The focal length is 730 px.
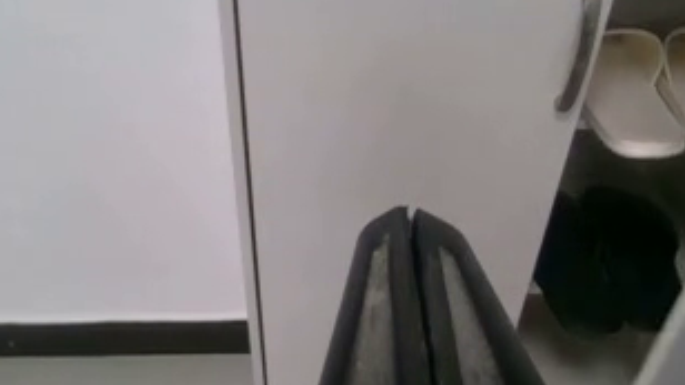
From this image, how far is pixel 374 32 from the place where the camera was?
48.6 cm

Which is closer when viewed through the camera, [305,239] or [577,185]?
[305,239]

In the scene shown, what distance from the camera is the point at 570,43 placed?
50.4 cm

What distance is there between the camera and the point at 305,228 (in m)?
0.587

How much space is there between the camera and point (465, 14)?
48.5 centimetres

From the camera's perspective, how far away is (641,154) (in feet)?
1.885

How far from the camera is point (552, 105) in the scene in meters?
0.535

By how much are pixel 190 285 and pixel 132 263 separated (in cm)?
8.4

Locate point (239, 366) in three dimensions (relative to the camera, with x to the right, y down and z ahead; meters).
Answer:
(-0.153, 0.258, 1.078)

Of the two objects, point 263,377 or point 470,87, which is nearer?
point 470,87

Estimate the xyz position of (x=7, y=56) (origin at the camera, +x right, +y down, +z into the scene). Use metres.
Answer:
(-0.354, -0.142, 0.800)

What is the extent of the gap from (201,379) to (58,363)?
0.215 meters

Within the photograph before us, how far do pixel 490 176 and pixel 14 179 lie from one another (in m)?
0.603

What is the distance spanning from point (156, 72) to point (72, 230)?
26.6 centimetres

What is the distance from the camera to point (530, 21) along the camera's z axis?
0.491 metres

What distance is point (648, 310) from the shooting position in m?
0.738

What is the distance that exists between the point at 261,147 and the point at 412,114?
11.0cm

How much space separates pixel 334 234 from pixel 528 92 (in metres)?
0.186

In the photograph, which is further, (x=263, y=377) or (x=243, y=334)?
(x=243, y=334)

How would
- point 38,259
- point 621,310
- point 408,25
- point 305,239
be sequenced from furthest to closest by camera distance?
point 38,259 > point 621,310 > point 305,239 > point 408,25

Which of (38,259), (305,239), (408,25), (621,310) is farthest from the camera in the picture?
(38,259)

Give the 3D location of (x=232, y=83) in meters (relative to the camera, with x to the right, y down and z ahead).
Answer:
(-0.071, -0.070, 0.488)

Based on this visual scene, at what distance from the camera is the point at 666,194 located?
2.995ft
